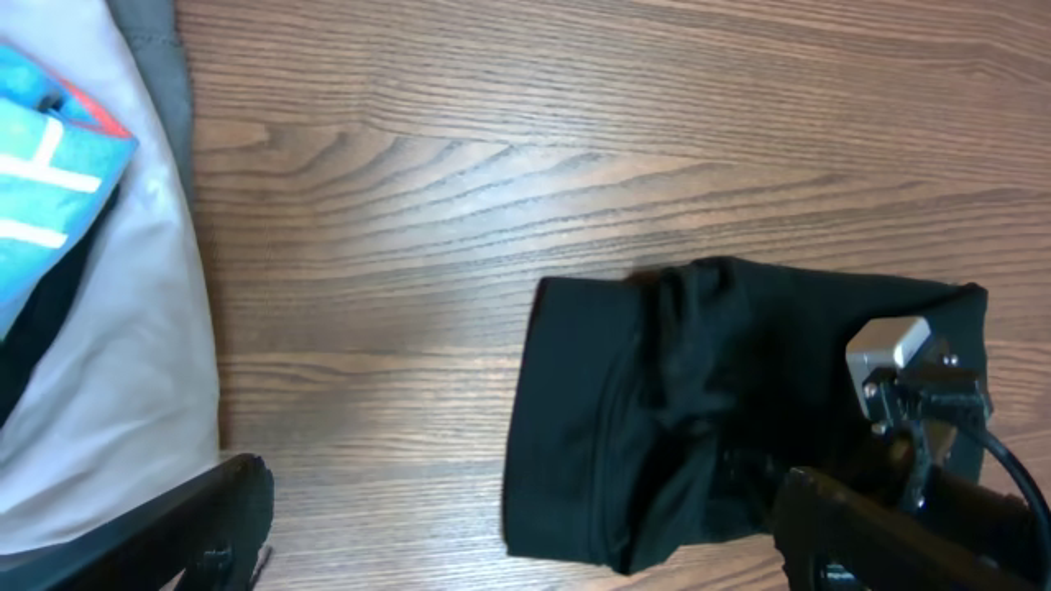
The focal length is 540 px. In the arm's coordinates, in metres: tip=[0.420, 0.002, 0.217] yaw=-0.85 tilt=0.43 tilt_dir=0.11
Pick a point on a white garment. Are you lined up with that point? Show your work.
White garment: pixel (107, 432)
Spot straight below the gripper: (426, 314)
Error right in the picture ~ -0.138 m
Error up in the picture ~ -0.039 m
Picture right, in the arm's axes = (cos(yaw), sin(yaw)) = (cos(-0.85), sin(-0.85)) = (0.660, -0.751)
Picture up, in the arm's axes = (-sin(yaw), cos(yaw)) = (0.751, 0.660)
Move = error right * picture right + error up * picture up = -0.138 * (0.660, -0.751) + (-0.039) * (0.751, 0.660) = (-0.120, 0.078) m
Goal = tip + move = (0.420, 0.002) + (-0.120, 0.078) = (0.300, 0.080) m
Distance to move = sqrt((-0.120)**2 + 0.078**2) = 0.143 m
Lined up (within 0.02 m)? 0.143 >= 0.02, so no
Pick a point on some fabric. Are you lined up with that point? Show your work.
Fabric: pixel (683, 380)
Spot straight below the gripper: (426, 314)
Error right in the picture ~ 0.157 m
Error up in the picture ~ -0.044 m
Picture right, in the arm's axes = (cos(yaw), sin(yaw)) = (cos(-0.85), sin(-0.85)) = (0.660, -0.751)
Picture up, in the arm's axes = (-sin(yaw), cos(yaw)) = (0.751, 0.660)
Move = error right * picture right + error up * picture up = 0.157 * (0.660, -0.751) + (-0.044) * (0.751, 0.660) = (0.071, -0.147) m
Goal = tip + move = (0.420, 0.002) + (0.071, -0.147) = (0.491, -0.145) m
Distance to move = sqrt(0.071**2 + (-0.147)**2) = 0.163 m
Lined up (within 0.02 m)? 0.163 >= 0.02, so no
